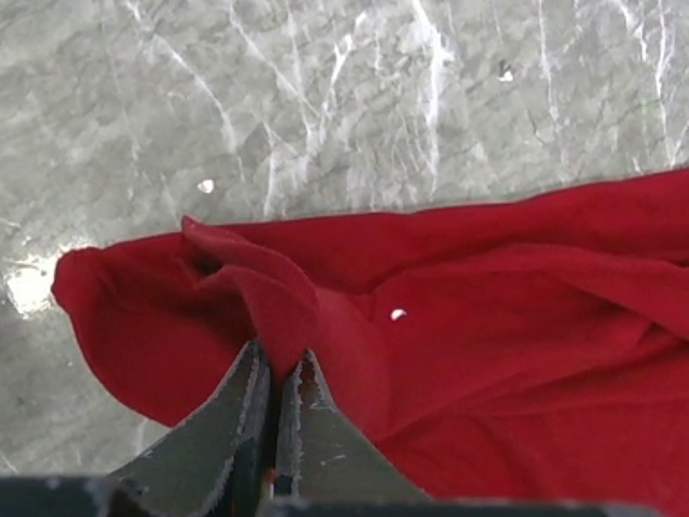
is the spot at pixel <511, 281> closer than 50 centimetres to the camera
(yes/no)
Yes
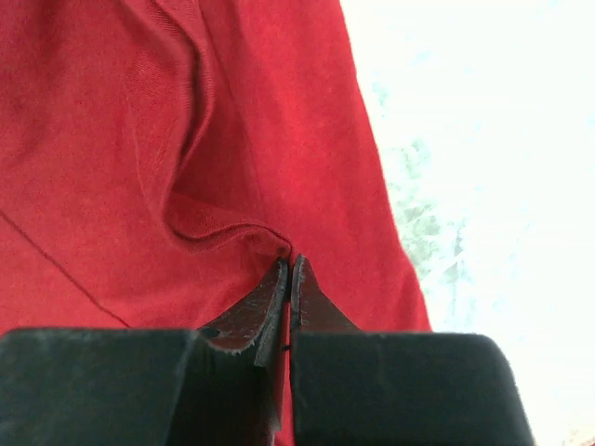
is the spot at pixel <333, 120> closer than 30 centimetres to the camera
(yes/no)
Yes
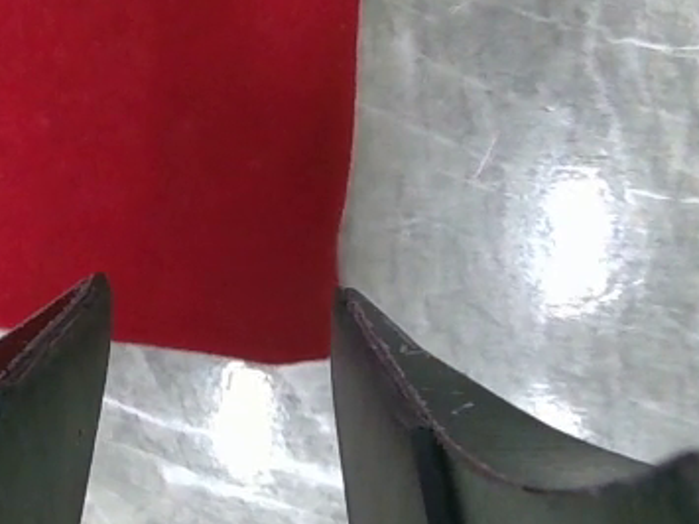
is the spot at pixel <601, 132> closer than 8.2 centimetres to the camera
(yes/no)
No
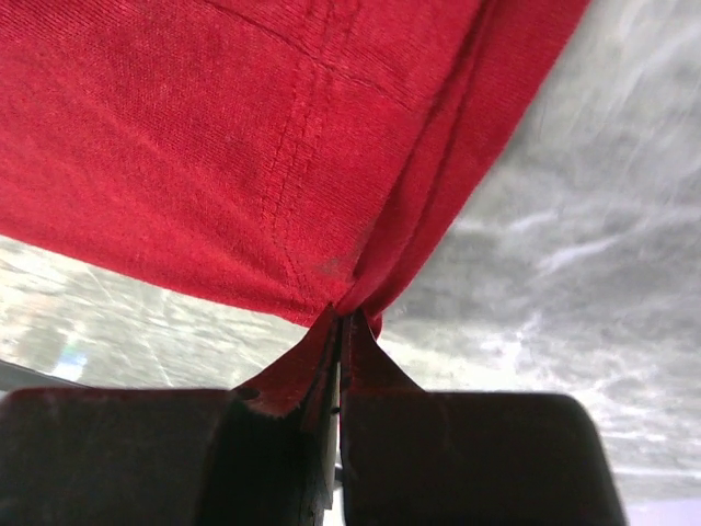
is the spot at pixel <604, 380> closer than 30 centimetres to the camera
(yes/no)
Yes
